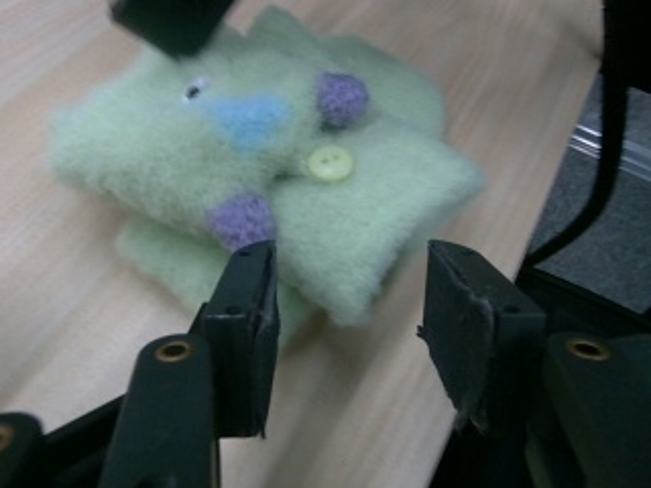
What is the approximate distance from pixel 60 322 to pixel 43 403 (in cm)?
2.3

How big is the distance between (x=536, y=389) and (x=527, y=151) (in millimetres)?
128

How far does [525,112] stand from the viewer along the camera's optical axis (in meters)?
0.183

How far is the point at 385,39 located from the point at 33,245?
0.162 metres

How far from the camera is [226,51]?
0.117 m

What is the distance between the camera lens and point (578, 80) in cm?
19.5

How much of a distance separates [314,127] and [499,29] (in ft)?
0.503

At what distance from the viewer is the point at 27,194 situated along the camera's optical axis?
14.6 centimetres

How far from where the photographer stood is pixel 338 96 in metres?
0.104

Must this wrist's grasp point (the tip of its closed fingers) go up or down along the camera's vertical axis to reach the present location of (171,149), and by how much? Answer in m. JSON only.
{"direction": "up", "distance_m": 0.032}

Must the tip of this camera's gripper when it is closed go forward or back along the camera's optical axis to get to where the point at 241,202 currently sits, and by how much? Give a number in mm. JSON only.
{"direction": "back", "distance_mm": 17}

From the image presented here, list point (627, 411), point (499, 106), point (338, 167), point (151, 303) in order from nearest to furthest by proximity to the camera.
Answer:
point (627, 411) → point (338, 167) → point (151, 303) → point (499, 106)

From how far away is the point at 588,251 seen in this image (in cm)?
73.8

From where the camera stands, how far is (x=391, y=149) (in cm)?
10.6

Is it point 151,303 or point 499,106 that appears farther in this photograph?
point 499,106

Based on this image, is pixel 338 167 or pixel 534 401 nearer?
pixel 534 401

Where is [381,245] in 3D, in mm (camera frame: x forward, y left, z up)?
(96, -12, 0)

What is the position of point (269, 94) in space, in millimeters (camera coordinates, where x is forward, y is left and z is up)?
(118, 15, 40)

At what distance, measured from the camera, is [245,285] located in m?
0.075

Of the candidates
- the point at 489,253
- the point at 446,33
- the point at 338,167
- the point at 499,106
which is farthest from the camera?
the point at 446,33

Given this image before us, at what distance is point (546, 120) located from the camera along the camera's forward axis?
182 mm

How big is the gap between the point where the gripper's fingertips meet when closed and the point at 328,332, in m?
0.027

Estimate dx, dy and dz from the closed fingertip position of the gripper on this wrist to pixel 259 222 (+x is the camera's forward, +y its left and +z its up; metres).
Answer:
(-0.018, 0.022, 0.012)

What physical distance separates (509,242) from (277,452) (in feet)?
0.329

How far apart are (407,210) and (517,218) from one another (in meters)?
0.077

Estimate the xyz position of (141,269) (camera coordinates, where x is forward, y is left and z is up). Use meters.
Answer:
(0.134, 0.056, -0.008)

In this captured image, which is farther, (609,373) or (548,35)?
(548,35)
